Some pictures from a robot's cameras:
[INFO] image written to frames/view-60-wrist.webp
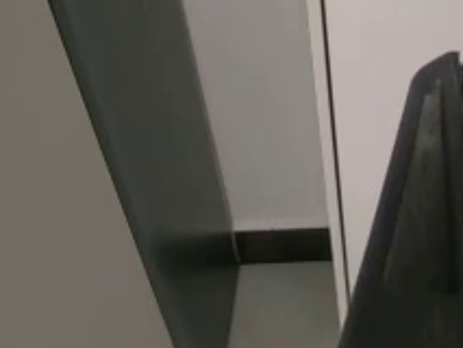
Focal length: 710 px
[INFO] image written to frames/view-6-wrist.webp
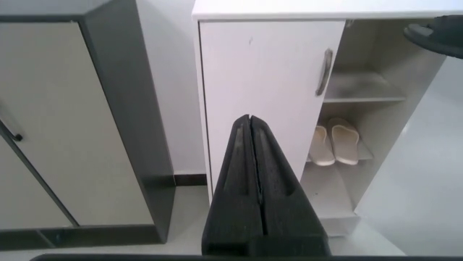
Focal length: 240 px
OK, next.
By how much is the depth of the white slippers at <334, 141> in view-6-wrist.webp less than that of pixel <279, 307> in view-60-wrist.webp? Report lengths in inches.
14 inches
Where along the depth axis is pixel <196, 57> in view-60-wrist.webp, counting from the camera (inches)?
36 inches
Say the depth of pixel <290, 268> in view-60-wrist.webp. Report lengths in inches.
45 inches
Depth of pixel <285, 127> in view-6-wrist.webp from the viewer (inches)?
21 inches
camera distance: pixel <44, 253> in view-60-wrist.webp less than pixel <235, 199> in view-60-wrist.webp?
yes
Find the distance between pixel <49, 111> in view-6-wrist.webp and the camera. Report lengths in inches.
19 inches
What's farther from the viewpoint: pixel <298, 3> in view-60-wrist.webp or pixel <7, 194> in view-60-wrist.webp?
pixel <298, 3> in view-60-wrist.webp
